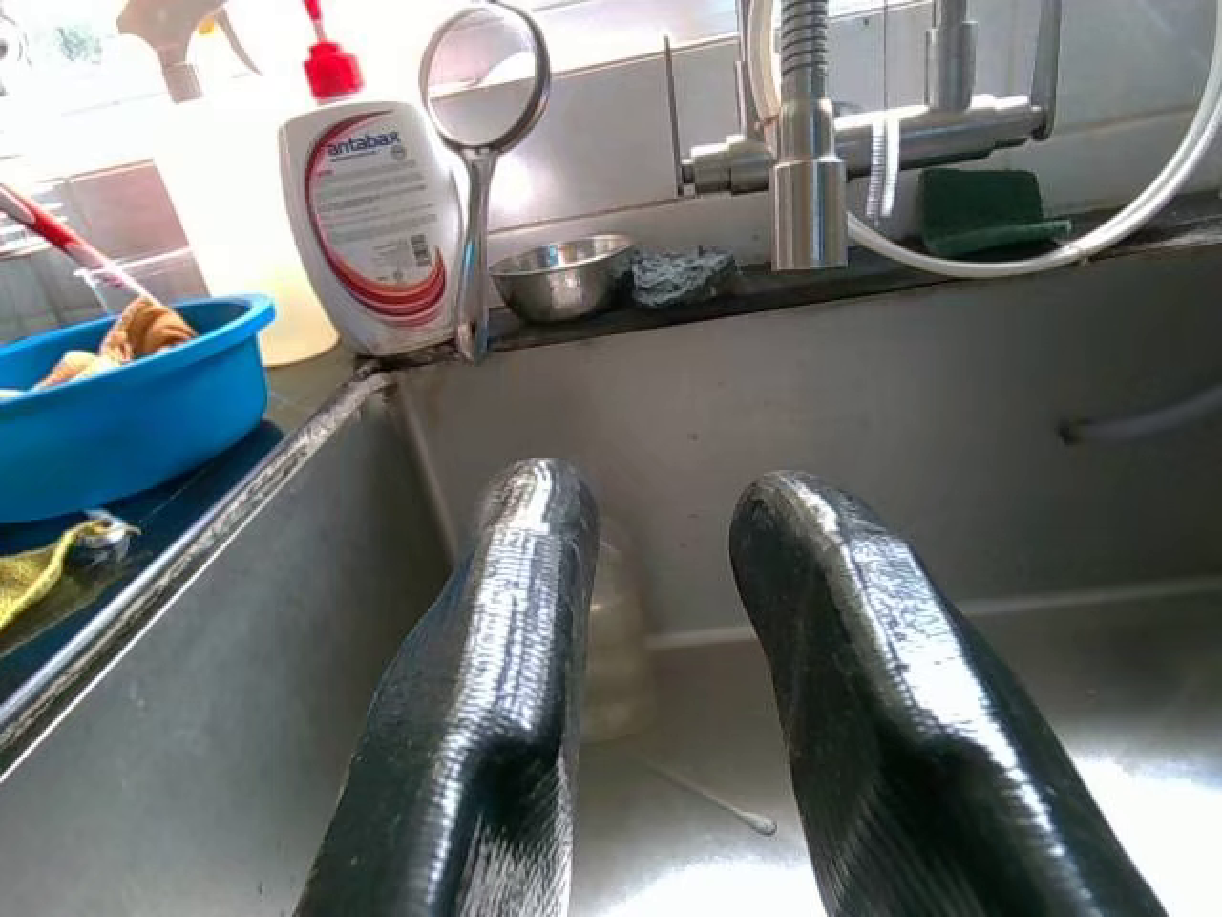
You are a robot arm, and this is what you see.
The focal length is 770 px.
Assuming the axes x right, y down, z forward, what is the location of the faucet in millimeters relative to the camera?

(175, -168, 385)

position of the bottle wrt camera, x right, y down, z forward, units millimeters?

(-130, -140, 404)

position of the thin metal handle wrt camera, x right, y down, z forward, units millimeters?

(216, -191, 380)

